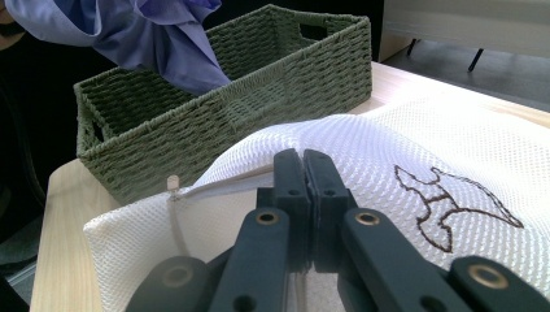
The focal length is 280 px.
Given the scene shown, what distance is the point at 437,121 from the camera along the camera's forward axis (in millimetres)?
344

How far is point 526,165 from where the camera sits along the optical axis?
10.57 inches

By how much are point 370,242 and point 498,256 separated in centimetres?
11.8

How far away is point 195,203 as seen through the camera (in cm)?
14.8

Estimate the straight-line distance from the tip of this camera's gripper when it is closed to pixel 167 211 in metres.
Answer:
0.075

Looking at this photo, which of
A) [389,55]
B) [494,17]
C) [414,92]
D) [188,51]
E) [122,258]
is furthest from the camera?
[389,55]

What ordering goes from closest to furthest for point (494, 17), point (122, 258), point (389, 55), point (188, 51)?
point (122, 258) < point (188, 51) < point (494, 17) < point (389, 55)

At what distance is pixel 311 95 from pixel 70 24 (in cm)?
27.8

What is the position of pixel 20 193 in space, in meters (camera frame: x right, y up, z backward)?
(-0.911, -0.134, -1.002)

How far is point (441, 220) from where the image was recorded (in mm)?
149

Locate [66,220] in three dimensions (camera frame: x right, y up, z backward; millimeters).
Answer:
(-286, -89, -385)

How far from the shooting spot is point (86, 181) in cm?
44.7

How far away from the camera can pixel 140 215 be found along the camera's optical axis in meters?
0.140

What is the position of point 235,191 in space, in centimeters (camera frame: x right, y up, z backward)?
(-2.1, -1.9, -14.8)

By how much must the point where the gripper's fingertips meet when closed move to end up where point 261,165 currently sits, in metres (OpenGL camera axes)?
(-0.016, 0.001, -0.041)

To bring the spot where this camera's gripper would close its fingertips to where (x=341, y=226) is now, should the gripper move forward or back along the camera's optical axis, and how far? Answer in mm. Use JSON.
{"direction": "back", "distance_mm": 40}

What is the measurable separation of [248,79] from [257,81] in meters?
0.012

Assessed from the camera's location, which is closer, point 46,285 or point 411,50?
point 46,285

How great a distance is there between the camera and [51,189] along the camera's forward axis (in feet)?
1.491

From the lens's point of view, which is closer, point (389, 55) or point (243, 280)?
point (243, 280)

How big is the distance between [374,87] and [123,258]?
1.403ft

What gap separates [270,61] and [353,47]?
0.872 ft

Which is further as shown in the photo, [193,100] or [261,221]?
[193,100]

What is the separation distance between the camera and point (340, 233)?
3.09 inches

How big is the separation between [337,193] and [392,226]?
18 mm

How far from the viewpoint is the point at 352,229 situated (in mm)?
68

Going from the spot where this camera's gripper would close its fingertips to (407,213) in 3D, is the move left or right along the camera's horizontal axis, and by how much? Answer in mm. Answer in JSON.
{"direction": "right", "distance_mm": 62}
